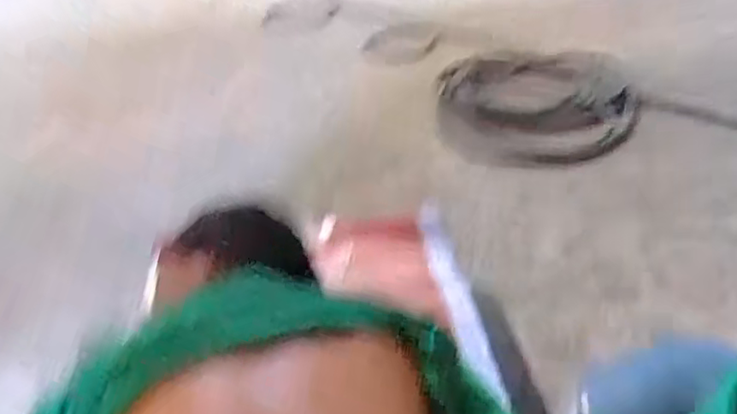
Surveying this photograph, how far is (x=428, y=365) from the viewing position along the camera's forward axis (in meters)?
0.70

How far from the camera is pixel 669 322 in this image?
1.01 meters

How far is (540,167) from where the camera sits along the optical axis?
1.41 metres

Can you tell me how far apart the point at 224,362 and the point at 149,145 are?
1.16 meters

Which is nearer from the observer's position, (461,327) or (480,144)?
(461,327)

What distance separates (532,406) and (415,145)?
761 mm

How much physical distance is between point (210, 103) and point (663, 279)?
107.7 cm

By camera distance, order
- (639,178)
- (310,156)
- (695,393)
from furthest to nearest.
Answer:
(310,156), (639,178), (695,393)

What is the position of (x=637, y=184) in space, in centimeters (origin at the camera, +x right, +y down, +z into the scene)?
(59.4, -5.0, 147.3)

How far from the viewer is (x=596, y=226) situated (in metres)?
1.21

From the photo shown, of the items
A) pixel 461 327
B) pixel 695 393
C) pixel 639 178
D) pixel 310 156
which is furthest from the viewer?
pixel 310 156

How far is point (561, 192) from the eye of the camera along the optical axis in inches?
57.13

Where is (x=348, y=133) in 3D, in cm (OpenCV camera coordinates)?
(-4.7, -17.3, 156.3)

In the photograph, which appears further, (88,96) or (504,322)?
(88,96)

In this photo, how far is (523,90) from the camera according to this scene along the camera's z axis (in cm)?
176.1

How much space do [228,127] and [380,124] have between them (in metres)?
0.38

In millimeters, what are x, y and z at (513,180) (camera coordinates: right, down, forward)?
(309, -57, 1419)

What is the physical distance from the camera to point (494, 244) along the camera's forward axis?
1197 millimetres

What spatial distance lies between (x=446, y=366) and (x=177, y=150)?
45.33 inches

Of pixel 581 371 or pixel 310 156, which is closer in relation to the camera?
pixel 581 371

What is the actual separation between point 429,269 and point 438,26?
1.59 meters

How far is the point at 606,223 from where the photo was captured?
121.7 cm

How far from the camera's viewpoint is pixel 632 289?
1045 mm
